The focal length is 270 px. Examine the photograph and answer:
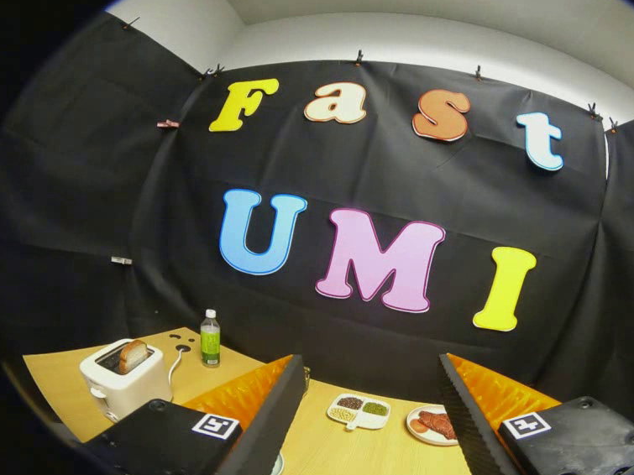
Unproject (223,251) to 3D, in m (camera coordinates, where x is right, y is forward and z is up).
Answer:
(-0.340, 0.957, -0.053)

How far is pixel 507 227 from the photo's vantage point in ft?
2.228

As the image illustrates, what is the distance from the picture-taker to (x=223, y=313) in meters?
0.937

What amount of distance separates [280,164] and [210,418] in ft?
3.078

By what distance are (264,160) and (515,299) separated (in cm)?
99.3

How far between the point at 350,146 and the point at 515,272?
2.291ft

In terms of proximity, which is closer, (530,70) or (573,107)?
(573,107)

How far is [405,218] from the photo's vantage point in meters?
0.779

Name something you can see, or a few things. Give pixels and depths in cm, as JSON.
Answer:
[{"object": "plate", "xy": [426, 436], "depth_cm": 44.3}, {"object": "green-labelled bottle", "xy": [211, 338], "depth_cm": 72.2}]

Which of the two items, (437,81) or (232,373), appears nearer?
(232,373)

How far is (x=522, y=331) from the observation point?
0.628 m

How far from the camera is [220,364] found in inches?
29.26

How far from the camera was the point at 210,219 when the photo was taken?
99.5 centimetres

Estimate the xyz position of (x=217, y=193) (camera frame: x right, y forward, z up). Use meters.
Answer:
(-0.390, 1.002, 0.193)

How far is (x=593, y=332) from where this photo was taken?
51.0 centimetres

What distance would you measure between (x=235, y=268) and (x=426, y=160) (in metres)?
0.754

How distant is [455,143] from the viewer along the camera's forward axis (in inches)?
29.69

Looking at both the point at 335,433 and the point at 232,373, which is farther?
the point at 232,373
